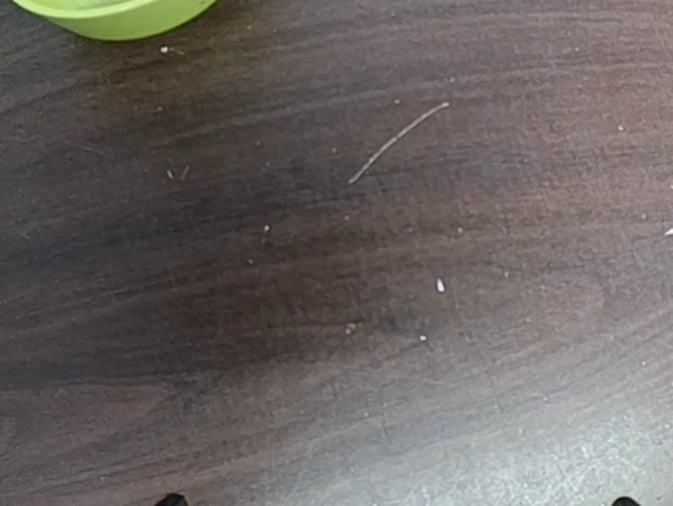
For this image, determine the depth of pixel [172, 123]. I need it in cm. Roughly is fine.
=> Around 20 cm.
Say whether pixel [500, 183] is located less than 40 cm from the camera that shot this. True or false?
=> true
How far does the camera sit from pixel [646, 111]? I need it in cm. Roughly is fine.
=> Maybe 22 cm.
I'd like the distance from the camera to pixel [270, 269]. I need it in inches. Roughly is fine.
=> 8 in or so.
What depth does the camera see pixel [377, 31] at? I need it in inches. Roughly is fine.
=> The depth is 8 in.
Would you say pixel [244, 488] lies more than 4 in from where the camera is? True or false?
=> true
